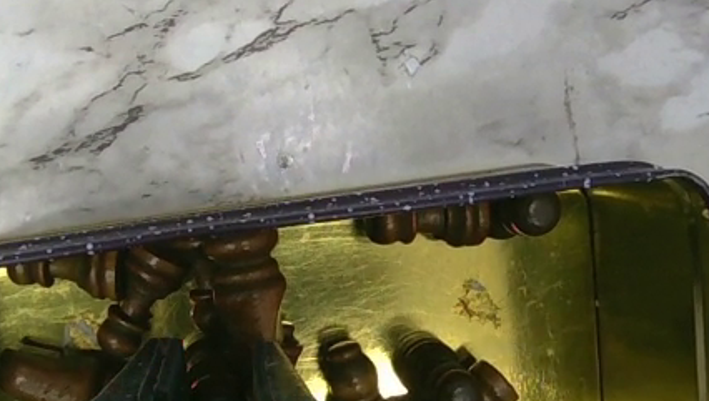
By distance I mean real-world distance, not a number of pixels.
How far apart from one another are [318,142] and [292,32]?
0.091 ft

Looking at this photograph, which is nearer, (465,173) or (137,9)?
(137,9)

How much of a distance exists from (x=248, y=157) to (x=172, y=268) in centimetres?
3.8

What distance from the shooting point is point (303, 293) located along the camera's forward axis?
0.605ft

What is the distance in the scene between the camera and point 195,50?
0.18 meters

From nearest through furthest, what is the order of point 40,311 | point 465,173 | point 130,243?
point 130,243 → point 40,311 → point 465,173

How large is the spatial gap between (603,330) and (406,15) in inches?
3.80

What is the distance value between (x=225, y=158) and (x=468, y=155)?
0.205 ft

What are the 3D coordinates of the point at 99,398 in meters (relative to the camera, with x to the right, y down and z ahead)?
(-0.038, 0.030, 0.102)

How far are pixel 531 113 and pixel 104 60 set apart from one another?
10.9cm

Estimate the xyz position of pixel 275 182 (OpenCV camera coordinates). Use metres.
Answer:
(-0.021, -0.005, 0.184)

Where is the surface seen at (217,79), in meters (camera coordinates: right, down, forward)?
(-0.034, -0.030, 0.180)

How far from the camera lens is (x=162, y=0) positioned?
0.18 meters

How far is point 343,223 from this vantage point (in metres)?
0.19

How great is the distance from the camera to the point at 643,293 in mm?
181

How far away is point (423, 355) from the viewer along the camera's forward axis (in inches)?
7.26

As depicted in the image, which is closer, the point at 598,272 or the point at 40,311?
the point at 40,311

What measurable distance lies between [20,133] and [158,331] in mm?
60

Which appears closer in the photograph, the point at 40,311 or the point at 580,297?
the point at 40,311

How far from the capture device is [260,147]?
7.19 inches

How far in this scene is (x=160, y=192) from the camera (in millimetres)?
178

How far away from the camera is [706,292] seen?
0.16m

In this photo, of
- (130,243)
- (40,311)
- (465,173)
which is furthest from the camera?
(465,173)
